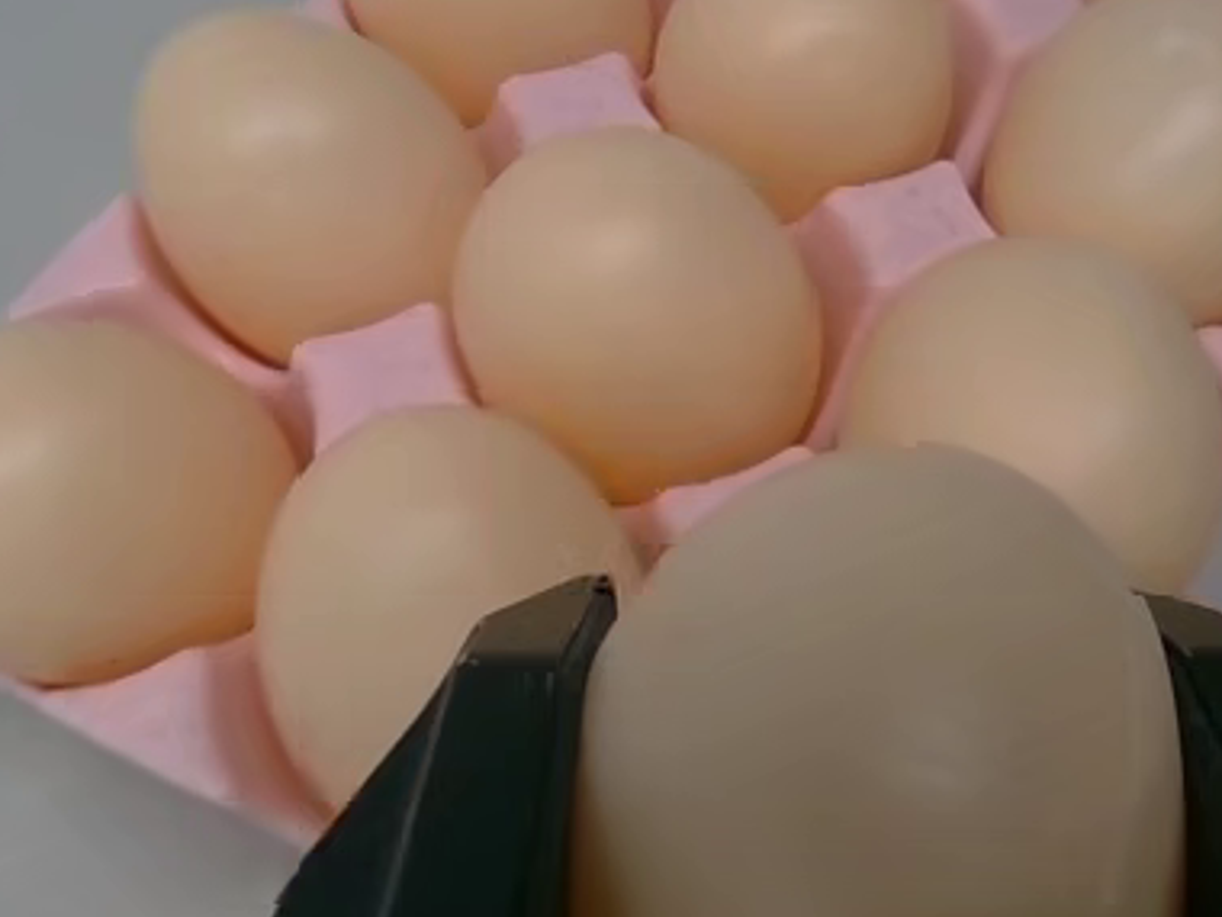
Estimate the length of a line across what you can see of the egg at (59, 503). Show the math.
Physical size ~ 3.6 cm
Edges: (8, 673), (113, 325)
Size in the image = sqrt((113 - 8)**2 + (673 - 325)**2) = 363 px
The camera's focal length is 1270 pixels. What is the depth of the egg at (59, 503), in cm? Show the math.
Depth = focal length * physical size / size in the image = 1270 * 3.6 / 363 = 12.6 cm
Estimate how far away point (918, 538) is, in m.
0.075
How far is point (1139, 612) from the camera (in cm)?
8.0
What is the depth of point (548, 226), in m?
0.127
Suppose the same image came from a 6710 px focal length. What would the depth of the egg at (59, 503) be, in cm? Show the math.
Depth = focal length * physical size / size in the image = 6710 * 3.6 / 363 = 66.5 cm
